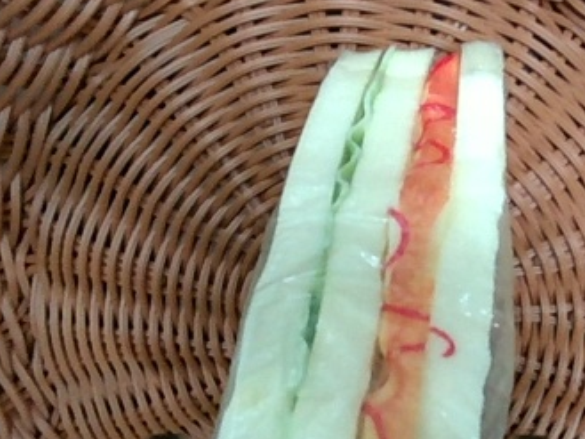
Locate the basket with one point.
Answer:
[45,157]

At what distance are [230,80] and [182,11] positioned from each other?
0.079 ft

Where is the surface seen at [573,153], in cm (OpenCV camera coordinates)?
(8.2, -1.9, 19.3)

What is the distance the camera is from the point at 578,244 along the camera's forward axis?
19.9 centimetres

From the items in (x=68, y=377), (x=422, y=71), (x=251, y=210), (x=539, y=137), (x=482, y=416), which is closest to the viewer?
(x=482, y=416)

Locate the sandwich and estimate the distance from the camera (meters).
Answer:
[374,370], 0.129 meters

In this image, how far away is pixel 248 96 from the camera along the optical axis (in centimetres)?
21.2

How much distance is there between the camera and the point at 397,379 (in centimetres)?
12.7

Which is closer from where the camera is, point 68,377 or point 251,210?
point 251,210

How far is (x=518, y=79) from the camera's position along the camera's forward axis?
0.638 ft

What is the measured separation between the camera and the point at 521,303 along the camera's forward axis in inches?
8.10

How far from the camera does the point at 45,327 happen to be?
0.780ft

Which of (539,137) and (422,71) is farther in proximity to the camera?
(539,137)

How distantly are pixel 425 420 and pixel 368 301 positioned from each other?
26mm

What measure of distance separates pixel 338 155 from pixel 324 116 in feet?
0.046

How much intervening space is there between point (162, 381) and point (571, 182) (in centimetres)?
14.4

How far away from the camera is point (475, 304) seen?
13.4 centimetres

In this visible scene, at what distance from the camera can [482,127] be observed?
15.7 cm

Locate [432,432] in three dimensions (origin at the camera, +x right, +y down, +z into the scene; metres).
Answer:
(0.025, 0.039, 0.122)
